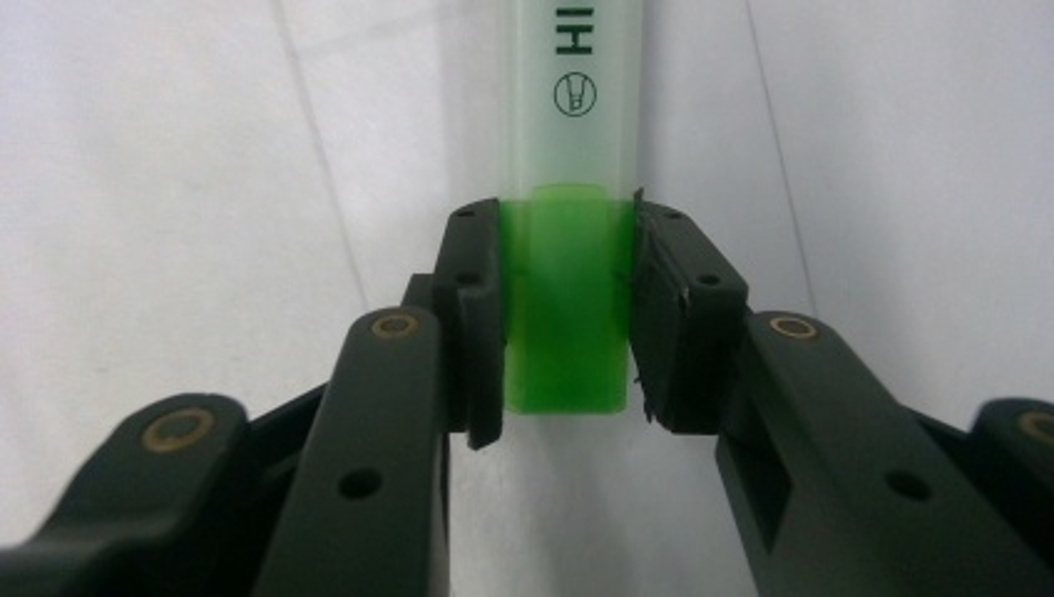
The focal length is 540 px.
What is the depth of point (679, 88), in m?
0.111
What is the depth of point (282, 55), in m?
0.114
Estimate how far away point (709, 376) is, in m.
0.077
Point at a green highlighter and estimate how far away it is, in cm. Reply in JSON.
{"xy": [575, 38], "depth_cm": 9.0}
